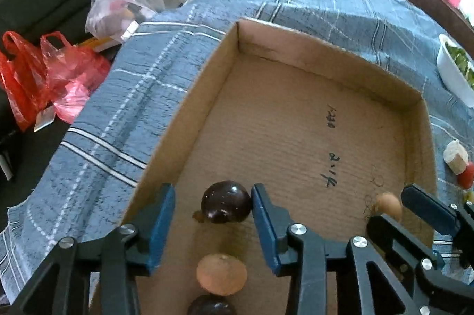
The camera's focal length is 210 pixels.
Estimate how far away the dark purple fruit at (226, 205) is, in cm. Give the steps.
Actual size ~ 2.4 cm
Edge pixels: (224, 180), (228, 222)
Apparent size = sqrt((228 - 224)**2 + (222 - 180)**2) = 42 px
Distance from the camera = focal length * actual size / apparent size = 210 * 2.4 / 42 = 12.0 cm
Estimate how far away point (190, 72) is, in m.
0.176
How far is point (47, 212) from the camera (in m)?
0.114
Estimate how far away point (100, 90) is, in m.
0.172
